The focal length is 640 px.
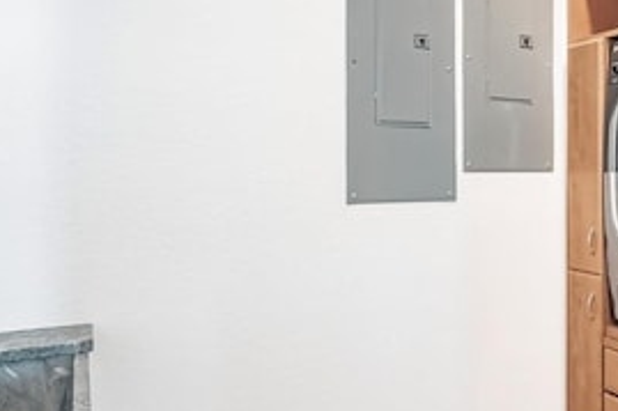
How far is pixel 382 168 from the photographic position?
1.95 m

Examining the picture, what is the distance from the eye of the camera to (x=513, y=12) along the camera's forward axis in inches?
80.6

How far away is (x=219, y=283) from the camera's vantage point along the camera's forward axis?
1.85 metres

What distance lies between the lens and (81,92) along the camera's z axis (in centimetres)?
174

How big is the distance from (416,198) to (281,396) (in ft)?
2.28

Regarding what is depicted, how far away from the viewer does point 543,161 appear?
210 cm

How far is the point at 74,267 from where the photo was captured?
1.76 meters

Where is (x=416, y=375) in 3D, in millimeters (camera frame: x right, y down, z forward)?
(352, 536, 2024)

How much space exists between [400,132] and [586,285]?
32.6 inches

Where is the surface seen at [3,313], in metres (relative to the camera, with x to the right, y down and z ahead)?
(-0.68, 0.25, 1.73)

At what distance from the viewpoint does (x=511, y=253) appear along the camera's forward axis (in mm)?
2093

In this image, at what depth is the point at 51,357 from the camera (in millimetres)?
1635

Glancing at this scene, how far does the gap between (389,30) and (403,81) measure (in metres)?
0.16

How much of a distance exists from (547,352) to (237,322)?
1.07 m

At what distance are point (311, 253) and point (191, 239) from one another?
0.33 metres

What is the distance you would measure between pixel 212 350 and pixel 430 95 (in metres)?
0.97

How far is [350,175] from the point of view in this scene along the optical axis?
6.31ft

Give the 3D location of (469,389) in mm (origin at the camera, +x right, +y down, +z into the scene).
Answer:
(538, 608, 2076)
